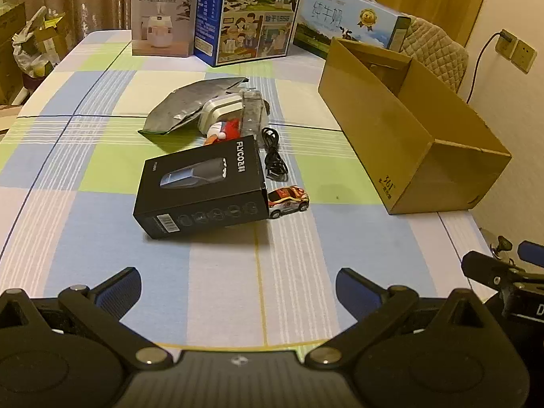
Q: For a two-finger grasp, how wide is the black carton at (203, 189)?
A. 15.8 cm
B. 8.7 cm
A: B
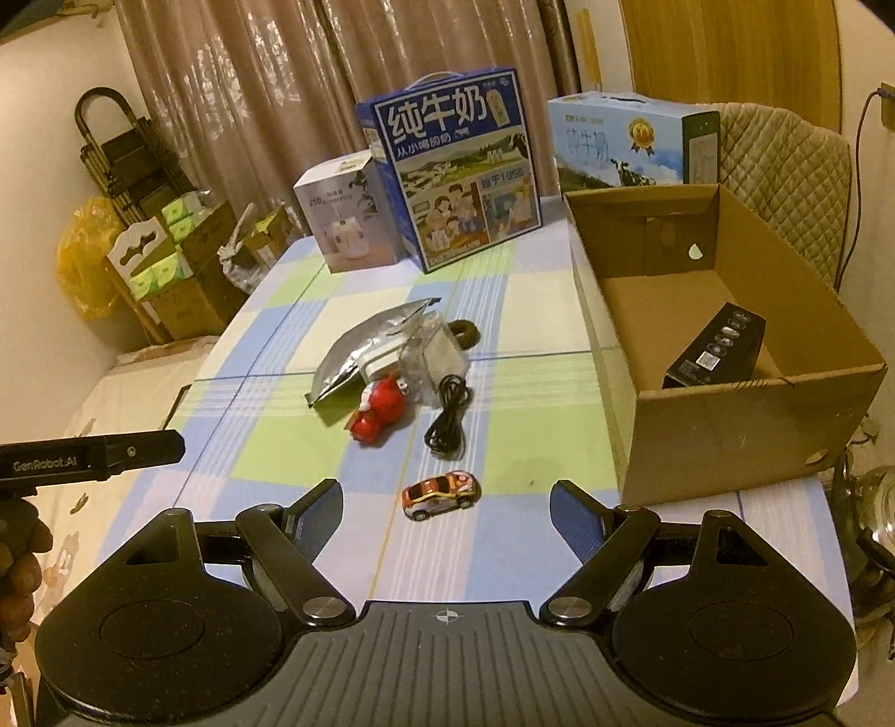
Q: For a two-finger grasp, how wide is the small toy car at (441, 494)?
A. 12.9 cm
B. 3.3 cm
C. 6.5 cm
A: B
